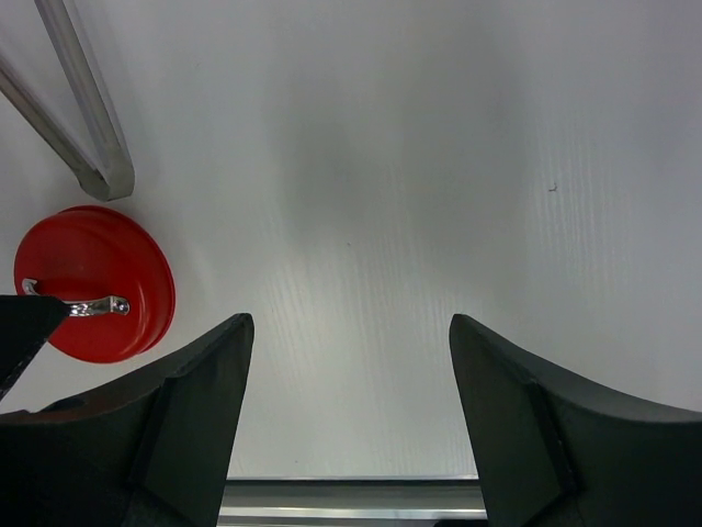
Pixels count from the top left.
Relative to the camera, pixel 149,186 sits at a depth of 27.1 cm.
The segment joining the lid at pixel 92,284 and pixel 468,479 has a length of 27.8 cm.
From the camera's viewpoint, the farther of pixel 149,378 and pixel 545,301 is pixel 545,301.
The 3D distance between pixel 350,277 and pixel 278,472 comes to 16.6 cm.
